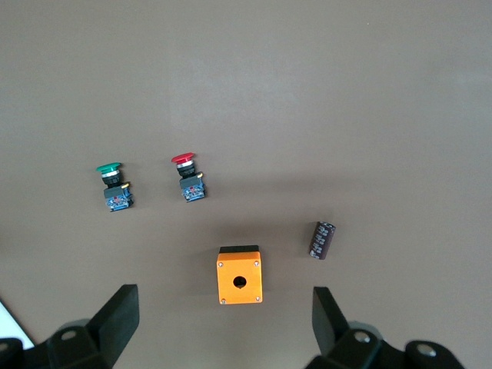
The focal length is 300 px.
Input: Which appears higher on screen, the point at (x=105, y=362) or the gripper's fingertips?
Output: the gripper's fingertips
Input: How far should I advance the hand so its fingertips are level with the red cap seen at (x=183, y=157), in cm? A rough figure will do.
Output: about 33 cm
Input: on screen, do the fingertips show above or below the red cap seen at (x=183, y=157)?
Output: below
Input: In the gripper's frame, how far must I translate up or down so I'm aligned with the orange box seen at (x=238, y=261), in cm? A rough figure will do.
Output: 10 cm down
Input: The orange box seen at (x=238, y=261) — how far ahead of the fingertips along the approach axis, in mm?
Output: about 313 mm
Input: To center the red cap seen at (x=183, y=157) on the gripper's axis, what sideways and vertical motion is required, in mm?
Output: 91 mm to the left; 67 mm up
